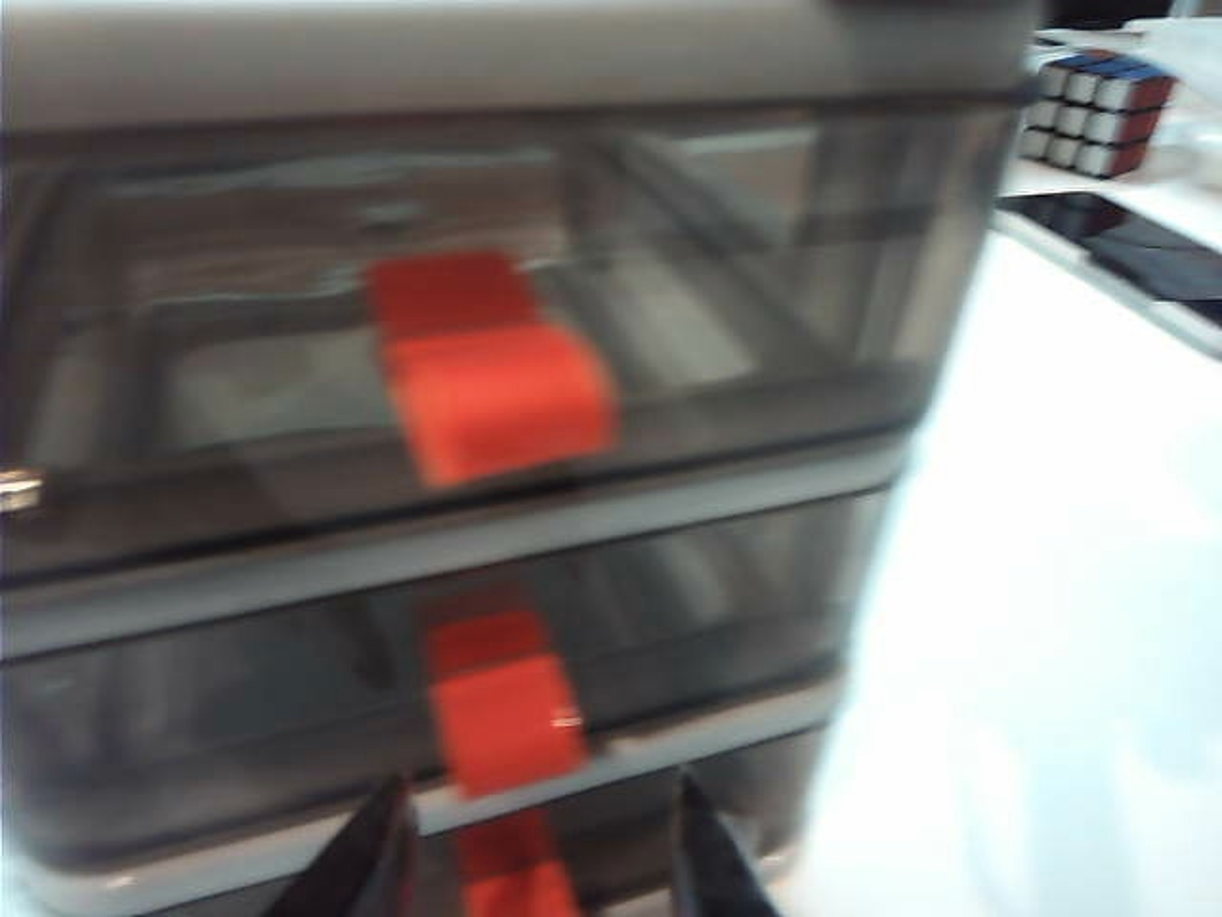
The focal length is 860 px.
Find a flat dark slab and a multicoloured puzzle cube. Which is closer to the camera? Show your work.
Flat dark slab: at (1127, 241), depth ≈ 44.0 cm
Multicoloured puzzle cube: at (1095, 107), depth ≈ 51.8 cm
Depths: 44.0 < 51.8
Closer to the camera: flat dark slab
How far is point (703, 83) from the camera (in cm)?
8.1
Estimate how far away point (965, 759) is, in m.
0.196
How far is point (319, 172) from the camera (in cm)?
7.0
